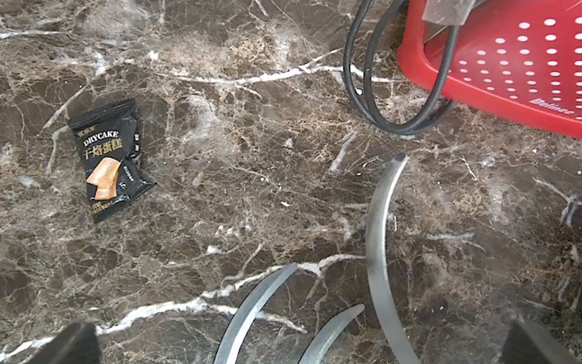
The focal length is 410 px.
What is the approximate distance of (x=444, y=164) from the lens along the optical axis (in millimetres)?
398

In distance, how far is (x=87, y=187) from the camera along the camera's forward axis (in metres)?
0.33

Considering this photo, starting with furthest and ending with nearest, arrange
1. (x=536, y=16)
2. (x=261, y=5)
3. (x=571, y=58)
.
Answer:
(x=261, y=5) > (x=571, y=58) > (x=536, y=16)

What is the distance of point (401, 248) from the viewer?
0.39 metres

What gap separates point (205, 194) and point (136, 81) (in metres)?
0.11

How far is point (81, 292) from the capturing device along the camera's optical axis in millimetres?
336

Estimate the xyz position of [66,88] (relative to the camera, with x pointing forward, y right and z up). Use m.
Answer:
(0.338, -0.185, 0.073)

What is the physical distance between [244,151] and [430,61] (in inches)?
7.14

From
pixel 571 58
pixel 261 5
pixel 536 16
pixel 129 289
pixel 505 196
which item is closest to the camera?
pixel 536 16

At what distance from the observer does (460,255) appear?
0.40m

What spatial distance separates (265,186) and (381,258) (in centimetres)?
11.9

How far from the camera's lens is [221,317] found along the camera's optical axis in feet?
1.16

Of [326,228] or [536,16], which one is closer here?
[536,16]

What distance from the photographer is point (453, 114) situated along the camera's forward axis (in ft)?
1.32

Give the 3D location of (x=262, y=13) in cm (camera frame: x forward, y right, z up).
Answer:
(37.2, -2.7, 14.9)

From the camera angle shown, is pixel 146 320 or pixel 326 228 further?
pixel 326 228

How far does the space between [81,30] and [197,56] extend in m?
0.10

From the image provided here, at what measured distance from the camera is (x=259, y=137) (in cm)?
36.6

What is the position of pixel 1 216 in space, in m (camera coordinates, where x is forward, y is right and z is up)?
(0.327, -0.219, -0.022)

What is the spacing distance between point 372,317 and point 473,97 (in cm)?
20.9

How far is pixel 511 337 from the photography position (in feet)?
0.33

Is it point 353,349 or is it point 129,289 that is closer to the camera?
point 129,289

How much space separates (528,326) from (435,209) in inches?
12.13
